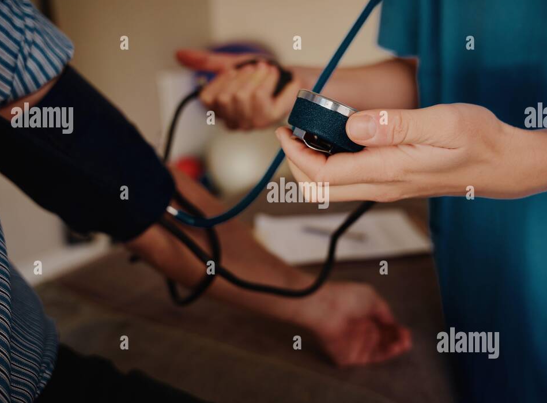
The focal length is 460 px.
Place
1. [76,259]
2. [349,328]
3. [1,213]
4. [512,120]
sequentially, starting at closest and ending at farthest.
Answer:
[512,120]
[349,328]
[1,213]
[76,259]

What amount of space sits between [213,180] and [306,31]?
0.82 metres

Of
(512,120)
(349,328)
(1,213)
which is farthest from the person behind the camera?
(1,213)

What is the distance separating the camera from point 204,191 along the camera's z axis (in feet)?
2.56

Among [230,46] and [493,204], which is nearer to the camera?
[493,204]

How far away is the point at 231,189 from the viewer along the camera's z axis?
223cm

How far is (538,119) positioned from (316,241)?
1.78 ft

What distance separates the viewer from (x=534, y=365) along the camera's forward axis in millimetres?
613

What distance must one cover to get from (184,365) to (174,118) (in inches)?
15.1

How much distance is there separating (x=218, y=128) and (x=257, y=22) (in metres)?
0.53

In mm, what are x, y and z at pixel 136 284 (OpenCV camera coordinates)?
(-261, 160, 894)

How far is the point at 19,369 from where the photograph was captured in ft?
1.28

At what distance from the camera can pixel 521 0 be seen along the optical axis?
57 centimetres

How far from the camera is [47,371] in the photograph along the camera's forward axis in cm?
43

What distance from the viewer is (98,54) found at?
202 centimetres

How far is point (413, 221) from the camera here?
1.15 metres

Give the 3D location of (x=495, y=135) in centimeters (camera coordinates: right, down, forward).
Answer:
(20, -6, 40)

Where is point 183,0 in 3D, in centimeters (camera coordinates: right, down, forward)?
(-41, -92, 219)

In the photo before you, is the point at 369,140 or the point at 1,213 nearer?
the point at 369,140

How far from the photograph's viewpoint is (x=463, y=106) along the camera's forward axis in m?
0.39

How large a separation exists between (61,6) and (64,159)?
65.7 inches

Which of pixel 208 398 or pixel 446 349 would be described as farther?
pixel 446 349

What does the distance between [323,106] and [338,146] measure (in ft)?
0.13
